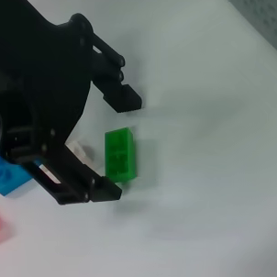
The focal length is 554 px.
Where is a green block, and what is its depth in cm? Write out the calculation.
Position in the image: (119, 156)
Edges: (104, 156), (136, 156)
Size in the image = 136 − 104 = 32 px
Real size ≈ 1.9 cm
Depth = focal length × real size ÷ size in the image = 554 × 1.9 ÷ 32 = 32.9 cm
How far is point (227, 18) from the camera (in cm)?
37.1
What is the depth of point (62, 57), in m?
0.269
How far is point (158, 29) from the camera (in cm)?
38.8
